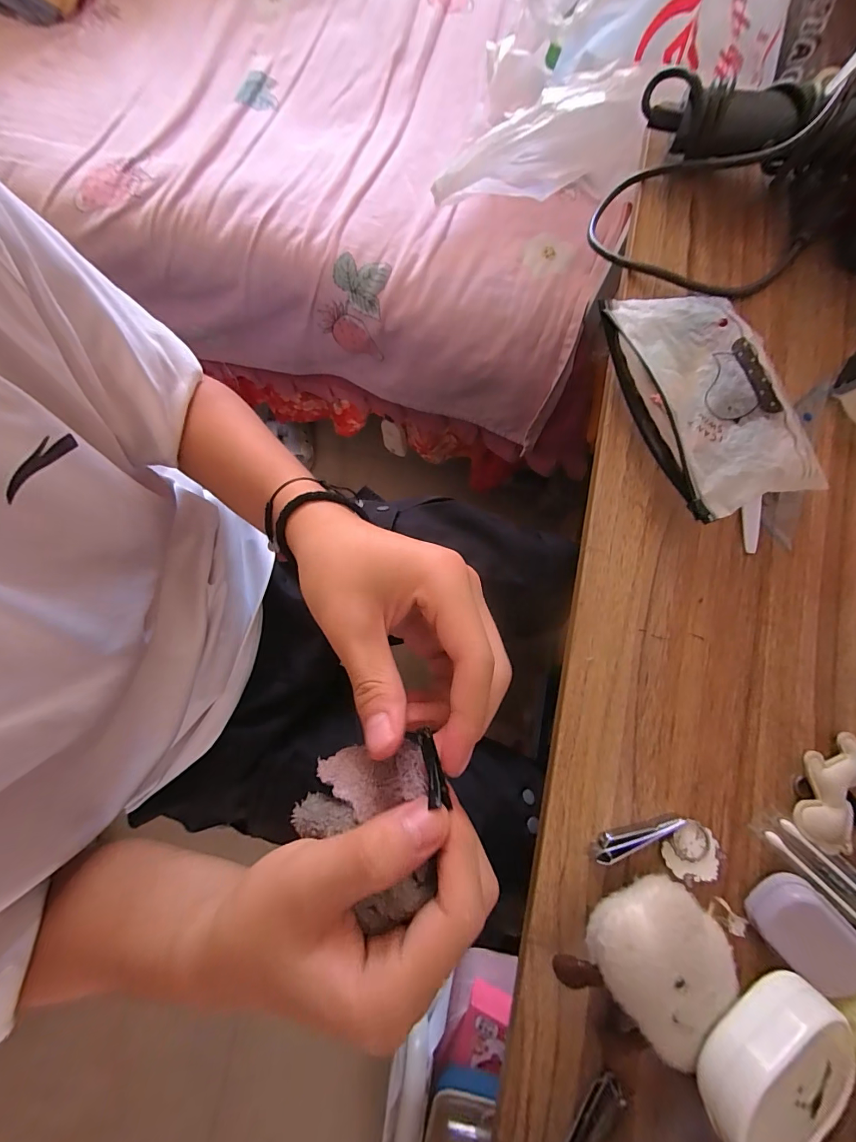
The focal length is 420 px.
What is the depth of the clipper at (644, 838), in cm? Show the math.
Edges: (596, 861), (685, 818)
Physical size ≈ 5.8 cm
Size in the image = √((685 - 596)² + (861 - 818)²) = 99 px
Distance = focal length · physical size / size in the image = 420 · 5.8 / 99 = 24.6 cm
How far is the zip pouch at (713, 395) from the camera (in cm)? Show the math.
Edges: (621, 300), (729, 517)
Physical size ≈ 16.6 cm
Size in the image = √((729 - 621)² + (517 - 300)²) = 242 px
Distance = focal length · physical size / size in the image = 420 · 16.6 / 242 = 28.8 cm
